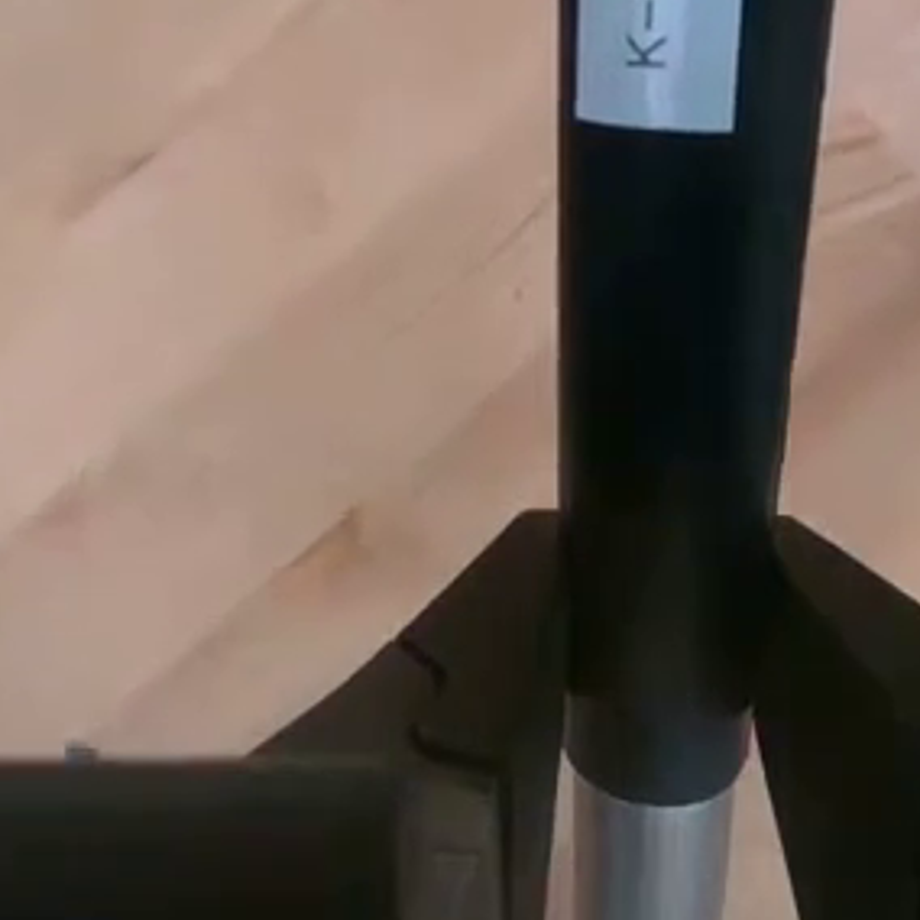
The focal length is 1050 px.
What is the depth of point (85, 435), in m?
0.238
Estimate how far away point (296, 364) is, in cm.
24.3
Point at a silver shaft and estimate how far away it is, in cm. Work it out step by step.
Pixel: (652, 847)
Edges: (578, 864), (727, 864)
Size in the image = 727 − 578 = 149 px
Physical size ≈ 1.6 cm
Depth = focal length × physical size / size in the image = 1050 × 1.6 / 149 = 11.3 cm
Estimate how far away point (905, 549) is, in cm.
25.8
